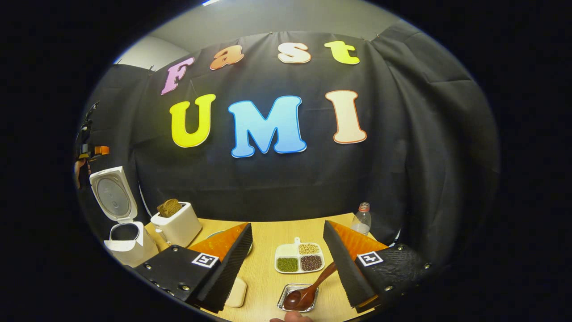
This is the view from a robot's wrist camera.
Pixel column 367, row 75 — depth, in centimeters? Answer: 58.7
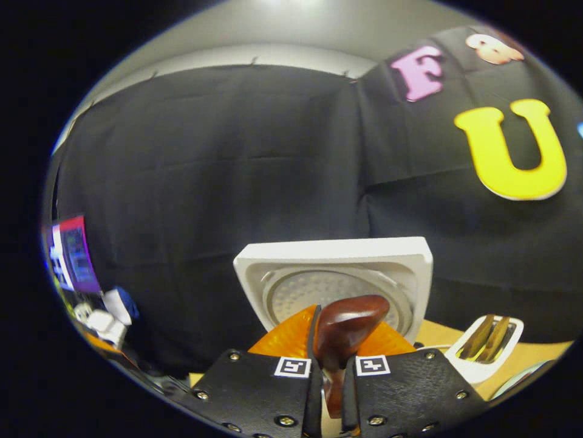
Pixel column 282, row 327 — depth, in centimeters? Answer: 10.4
